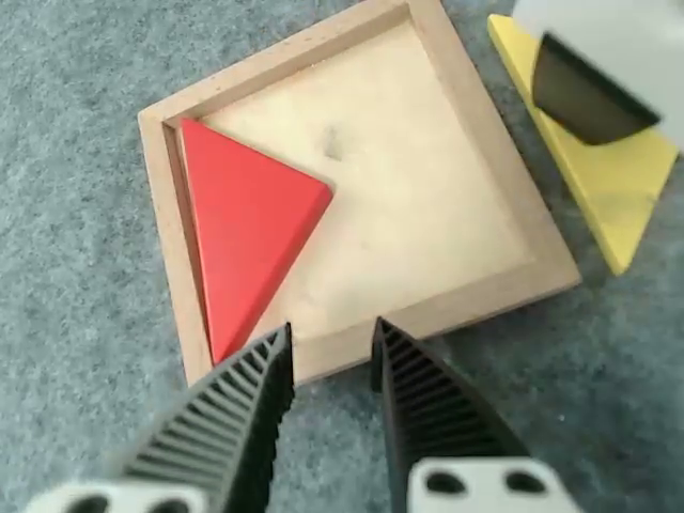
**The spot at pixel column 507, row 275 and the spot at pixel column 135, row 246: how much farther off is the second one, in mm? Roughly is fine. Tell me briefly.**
Roughly 39 millimetres farther from the camera.

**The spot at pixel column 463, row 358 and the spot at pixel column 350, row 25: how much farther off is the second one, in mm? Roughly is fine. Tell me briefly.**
Roughly 36 millimetres farther from the camera.

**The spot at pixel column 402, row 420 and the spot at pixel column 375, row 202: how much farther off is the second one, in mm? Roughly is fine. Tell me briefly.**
Roughly 66 millimetres farther from the camera.

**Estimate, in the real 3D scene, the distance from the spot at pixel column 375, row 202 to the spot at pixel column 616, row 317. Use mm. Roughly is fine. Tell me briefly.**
~73 millimetres

